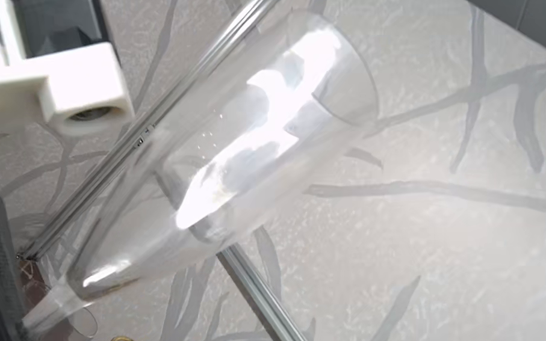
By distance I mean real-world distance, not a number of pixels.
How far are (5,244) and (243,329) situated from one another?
61.4 centimetres

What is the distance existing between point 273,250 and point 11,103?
0.626 metres

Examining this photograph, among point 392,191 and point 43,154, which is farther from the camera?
point 43,154

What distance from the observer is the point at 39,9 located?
135 mm

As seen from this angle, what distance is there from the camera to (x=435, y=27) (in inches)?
30.23

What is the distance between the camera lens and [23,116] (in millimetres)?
146

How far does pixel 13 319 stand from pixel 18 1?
0.353ft

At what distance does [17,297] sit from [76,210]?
2.696 ft

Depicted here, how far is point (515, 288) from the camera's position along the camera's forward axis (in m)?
0.621

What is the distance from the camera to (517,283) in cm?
62.2

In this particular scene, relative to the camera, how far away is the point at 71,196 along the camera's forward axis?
87.1 centimetres

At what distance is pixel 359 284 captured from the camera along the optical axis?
0.679 m

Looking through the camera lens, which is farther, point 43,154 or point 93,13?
point 43,154

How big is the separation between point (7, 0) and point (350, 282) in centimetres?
63.4

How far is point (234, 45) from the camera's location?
883mm

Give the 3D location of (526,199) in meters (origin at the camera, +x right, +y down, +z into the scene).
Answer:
(0.351, 0.044, 0.650)

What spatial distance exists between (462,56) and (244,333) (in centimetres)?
56.5

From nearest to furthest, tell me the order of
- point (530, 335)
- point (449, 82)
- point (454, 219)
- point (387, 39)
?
point (530, 335)
point (454, 219)
point (449, 82)
point (387, 39)

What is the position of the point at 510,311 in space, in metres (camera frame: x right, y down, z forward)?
(0.319, 0.187, 0.614)

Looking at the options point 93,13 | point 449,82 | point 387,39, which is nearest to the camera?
point 93,13

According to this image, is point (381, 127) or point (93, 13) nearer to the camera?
point (93, 13)

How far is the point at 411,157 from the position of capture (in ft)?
2.348

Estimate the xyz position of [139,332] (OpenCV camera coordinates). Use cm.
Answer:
(-27.1, 30.8, 76.2)
